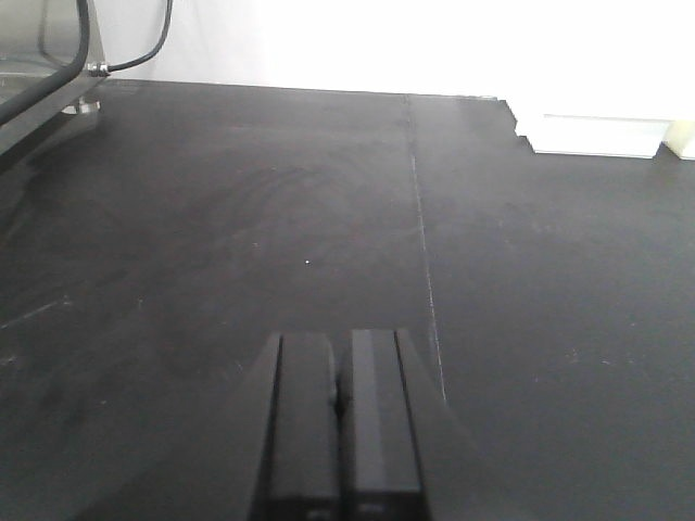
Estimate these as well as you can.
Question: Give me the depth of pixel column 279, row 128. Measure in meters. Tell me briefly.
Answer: 0.647 m, roughly.

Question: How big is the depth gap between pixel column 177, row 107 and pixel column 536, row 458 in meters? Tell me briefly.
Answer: It's 0.425 m deeper.

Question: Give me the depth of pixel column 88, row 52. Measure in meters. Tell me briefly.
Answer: I'd say 0.648 m.

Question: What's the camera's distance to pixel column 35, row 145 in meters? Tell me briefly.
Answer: Maybe 0.582 m.

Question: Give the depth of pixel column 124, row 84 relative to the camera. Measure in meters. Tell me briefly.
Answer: About 0.780 m from the camera.

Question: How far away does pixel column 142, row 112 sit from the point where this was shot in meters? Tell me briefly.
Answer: I'd say 0.683 m.

